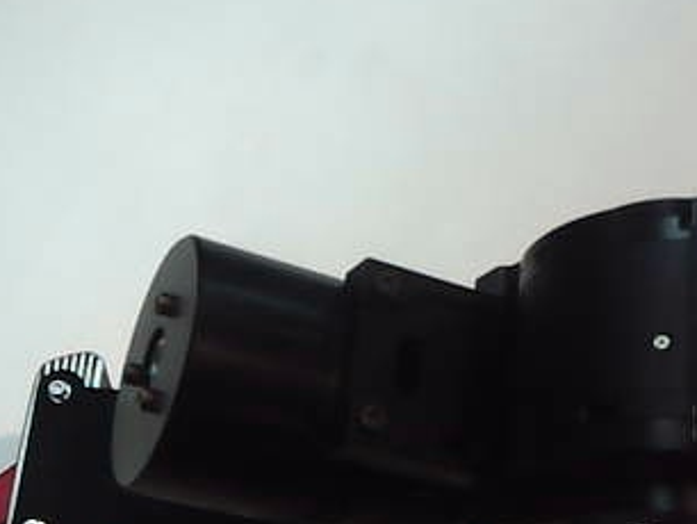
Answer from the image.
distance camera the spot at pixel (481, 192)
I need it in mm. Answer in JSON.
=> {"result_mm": 544}
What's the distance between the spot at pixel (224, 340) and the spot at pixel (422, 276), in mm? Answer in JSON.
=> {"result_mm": 49}
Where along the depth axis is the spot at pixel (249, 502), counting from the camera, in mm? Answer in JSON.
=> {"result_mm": 223}
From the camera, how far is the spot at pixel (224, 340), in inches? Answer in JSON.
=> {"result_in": 8.2}
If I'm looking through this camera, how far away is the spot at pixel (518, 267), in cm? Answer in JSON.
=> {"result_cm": 24.2}
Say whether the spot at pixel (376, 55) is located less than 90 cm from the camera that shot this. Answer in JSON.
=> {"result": true}
